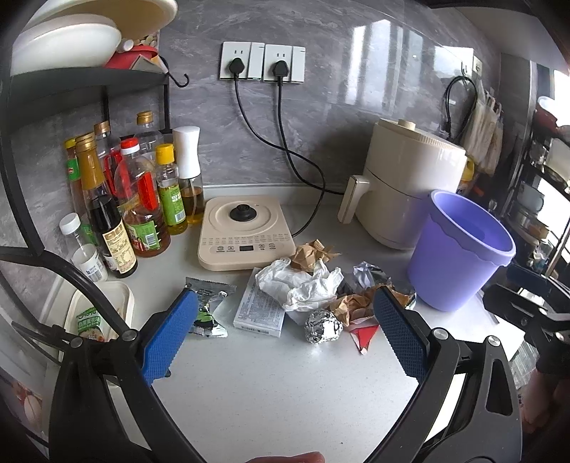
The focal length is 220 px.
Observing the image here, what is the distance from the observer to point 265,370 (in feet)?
0.76

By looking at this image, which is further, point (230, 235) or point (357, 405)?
point (230, 235)

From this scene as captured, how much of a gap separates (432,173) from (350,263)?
0.775 ft

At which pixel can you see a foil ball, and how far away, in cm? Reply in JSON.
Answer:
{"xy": [323, 326], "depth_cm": 25.0}

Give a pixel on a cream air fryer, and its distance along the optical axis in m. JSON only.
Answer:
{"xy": [405, 192], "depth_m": 0.367}

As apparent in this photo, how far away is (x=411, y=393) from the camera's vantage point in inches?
7.68

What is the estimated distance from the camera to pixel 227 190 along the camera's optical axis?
51.3 cm

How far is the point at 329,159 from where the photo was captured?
1.745 feet

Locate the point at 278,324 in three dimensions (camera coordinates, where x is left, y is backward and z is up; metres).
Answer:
(0.007, -0.267, -0.124)

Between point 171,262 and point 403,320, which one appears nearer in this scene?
point 403,320

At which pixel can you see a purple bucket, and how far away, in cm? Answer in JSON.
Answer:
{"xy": [460, 249], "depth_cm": 23.6}

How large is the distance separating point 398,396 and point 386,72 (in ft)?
2.17

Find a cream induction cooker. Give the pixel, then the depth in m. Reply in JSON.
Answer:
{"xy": [245, 231], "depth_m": 0.414}

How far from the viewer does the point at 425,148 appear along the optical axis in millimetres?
310

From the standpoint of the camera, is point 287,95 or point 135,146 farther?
point 287,95

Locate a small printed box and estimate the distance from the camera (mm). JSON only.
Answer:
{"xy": [261, 310], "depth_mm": 282}

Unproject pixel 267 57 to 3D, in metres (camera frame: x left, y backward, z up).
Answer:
(0.035, -0.349, 0.354)

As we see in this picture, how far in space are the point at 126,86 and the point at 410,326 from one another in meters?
0.43

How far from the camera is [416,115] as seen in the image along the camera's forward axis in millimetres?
486

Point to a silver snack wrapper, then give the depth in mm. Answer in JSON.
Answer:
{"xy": [206, 307], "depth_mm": 254}

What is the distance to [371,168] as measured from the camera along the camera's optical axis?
17.41 inches

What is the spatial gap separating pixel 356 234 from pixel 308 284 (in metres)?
0.26

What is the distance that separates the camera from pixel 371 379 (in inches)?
8.70
